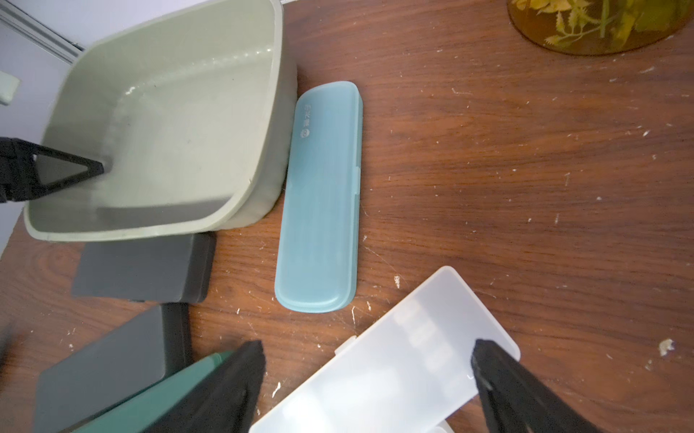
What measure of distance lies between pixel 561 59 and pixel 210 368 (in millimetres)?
388

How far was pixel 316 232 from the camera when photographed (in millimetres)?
219

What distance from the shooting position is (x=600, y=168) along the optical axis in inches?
7.01

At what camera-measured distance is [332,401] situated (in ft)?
0.59

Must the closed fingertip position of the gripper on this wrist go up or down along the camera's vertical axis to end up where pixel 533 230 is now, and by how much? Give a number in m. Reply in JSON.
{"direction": "up", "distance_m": 0.042}

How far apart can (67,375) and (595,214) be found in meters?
0.53

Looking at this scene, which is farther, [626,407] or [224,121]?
[224,121]

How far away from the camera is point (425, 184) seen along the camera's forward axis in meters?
0.22

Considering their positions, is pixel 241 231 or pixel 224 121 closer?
pixel 241 231

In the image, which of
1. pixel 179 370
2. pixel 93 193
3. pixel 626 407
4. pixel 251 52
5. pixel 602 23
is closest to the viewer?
pixel 626 407

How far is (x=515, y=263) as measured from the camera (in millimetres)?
180

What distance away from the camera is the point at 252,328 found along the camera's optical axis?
9.38 inches

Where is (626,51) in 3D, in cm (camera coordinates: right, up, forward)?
(21.6, 12.3, 19.2)

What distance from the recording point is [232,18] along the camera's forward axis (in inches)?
10.94

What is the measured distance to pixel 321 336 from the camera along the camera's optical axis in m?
0.21

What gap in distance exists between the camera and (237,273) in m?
0.26

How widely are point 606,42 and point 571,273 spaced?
6.78 inches

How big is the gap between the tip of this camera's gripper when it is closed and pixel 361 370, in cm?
10.0

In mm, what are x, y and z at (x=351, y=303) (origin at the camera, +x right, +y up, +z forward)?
(-3, -70, 212)

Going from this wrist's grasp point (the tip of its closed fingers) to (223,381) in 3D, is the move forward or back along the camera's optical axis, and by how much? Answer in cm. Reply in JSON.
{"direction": "back", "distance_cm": 2.1}

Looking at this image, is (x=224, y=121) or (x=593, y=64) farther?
(x=224, y=121)

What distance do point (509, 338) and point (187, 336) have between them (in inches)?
11.66

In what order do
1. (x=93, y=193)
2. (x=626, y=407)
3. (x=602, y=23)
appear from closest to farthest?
(x=626, y=407)
(x=602, y=23)
(x=93, y=193)

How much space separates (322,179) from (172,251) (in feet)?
0.62

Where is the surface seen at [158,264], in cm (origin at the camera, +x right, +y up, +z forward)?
(-22.0, -4.9, 27.1)

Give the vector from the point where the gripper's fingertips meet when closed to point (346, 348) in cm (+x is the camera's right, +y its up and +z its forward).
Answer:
(-0.7, -4.2, 8.9)

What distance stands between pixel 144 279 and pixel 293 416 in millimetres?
222
